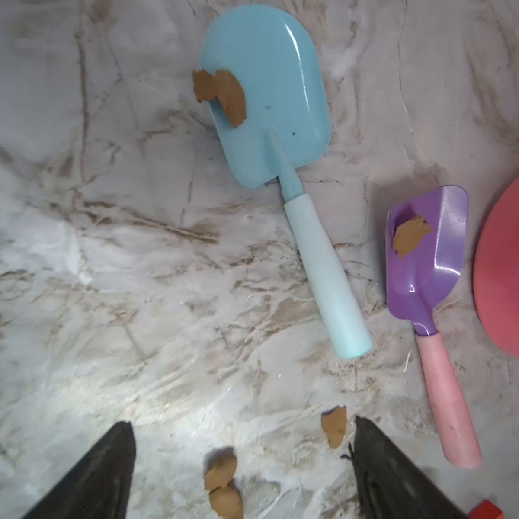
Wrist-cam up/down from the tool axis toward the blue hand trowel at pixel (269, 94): up
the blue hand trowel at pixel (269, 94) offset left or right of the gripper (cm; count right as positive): 1.6
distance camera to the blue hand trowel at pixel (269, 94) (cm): 17.5
